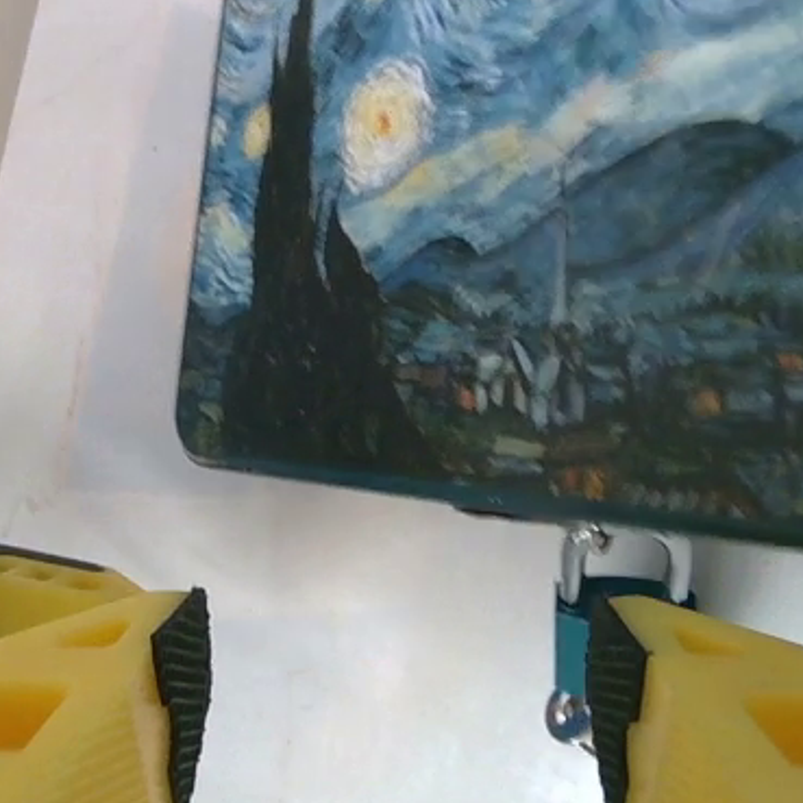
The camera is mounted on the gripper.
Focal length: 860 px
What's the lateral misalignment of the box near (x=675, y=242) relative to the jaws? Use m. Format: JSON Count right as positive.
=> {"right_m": 0.032}
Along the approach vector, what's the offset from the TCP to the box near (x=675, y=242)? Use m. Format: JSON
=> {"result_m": 0.025}
